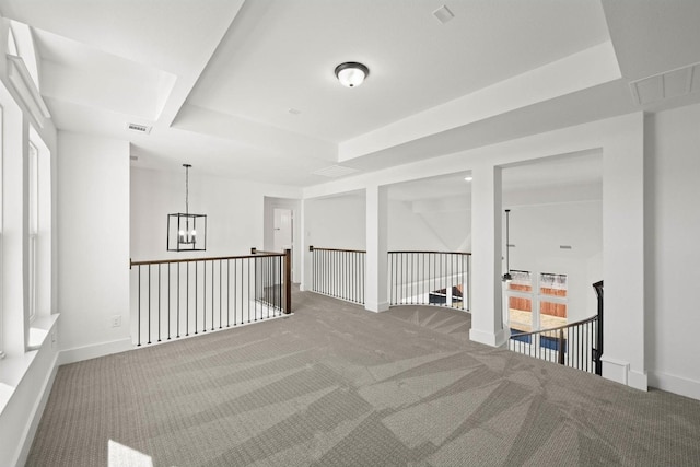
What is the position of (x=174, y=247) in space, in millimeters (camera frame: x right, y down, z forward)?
(-3298, 267, 5500)

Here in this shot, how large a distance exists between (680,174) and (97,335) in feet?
20.4

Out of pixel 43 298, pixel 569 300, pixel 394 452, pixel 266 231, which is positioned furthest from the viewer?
pixel 569 300

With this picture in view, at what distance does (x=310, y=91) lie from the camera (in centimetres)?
288

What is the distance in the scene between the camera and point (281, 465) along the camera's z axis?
1806mm

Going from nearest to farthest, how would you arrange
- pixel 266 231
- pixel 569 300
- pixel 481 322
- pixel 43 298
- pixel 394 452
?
pixel 394 452, pixel 43 298, pixel 481 322, pixel 266 231, pixel 569 300

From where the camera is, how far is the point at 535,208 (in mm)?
8148

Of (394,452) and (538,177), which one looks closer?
(394,452)

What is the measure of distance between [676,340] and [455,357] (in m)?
1.94

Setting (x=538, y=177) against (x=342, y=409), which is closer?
(x=342, y=409)

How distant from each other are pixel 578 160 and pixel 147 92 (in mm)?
5820

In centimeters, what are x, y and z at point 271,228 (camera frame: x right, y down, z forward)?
(-202, -14, 756)

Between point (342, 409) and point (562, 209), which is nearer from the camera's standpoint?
point (342, 409)

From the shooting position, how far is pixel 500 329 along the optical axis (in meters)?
3.83

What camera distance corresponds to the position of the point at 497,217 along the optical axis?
377cm

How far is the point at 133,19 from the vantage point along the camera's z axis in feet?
5.69

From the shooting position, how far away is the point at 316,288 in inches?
283

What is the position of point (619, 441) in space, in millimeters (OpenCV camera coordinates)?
(1854, 1429, 2014)

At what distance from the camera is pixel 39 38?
2166 mm

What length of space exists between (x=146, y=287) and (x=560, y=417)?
6188 mm

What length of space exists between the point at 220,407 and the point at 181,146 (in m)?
3.14

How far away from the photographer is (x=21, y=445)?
70.7 inches

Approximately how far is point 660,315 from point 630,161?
1463mm
